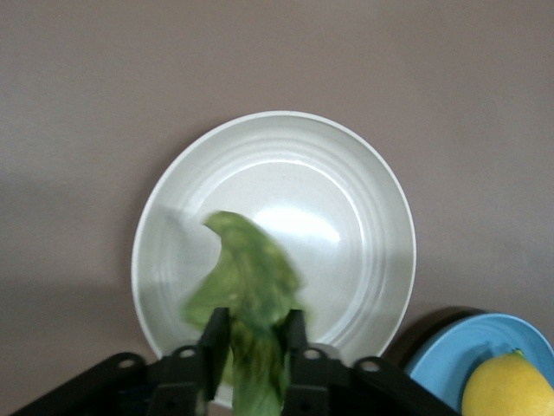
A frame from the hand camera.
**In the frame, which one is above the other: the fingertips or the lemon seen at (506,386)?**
In the frame, the fingertips are above the lemon seen at (506,386).

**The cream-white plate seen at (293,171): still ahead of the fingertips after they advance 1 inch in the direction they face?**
yes

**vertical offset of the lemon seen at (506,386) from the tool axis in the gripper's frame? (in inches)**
It's 3.3 inches down.

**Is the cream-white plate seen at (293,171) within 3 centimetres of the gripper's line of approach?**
no

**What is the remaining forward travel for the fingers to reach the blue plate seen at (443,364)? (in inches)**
4.6 inches.

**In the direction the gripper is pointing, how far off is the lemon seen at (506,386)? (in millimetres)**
About 94 millimetres, forward only.

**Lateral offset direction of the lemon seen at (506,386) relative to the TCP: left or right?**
From what I can see, right.

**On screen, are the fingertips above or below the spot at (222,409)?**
In the shot, the fingertips are above the spot at (222,409).

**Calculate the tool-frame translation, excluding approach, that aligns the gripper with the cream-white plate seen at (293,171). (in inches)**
You'd move 0.8 inches right and 3.3 inches up.

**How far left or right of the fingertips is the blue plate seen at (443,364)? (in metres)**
I'd say 0.152 metres right.

